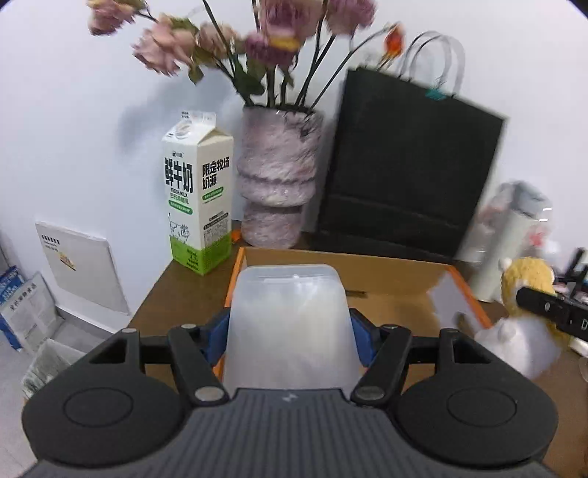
Give me the direct distance from pixel column 281, row 423 to pixel column 274, row 179. [centimeters] Answer: 36.0 cm
does pixel column 295, row 223 sit closer to the lens than pixel column 179, row 50 does Answer: Nope
How much distance separates the camera from pixel column 298, row 420 (centimeters)? Answer: 5.0 cm
Which of pixel column 274, row 179 and pixel column 281, row 423 is at the greater distance from the camera? Answer: Pixel column 274, row 179
Say the depth of pixel column 264, row 182. [centimeters] Answer: 39.1 cm
What's the distance from my viewpoint to pixel column 462, row 132 (centimeters)? Answer: 32.1 cm
Estimate the true distance between pixel column 264, row 182 and pixel column 298, row 420. [centimeters] Answer: 36.6 cm
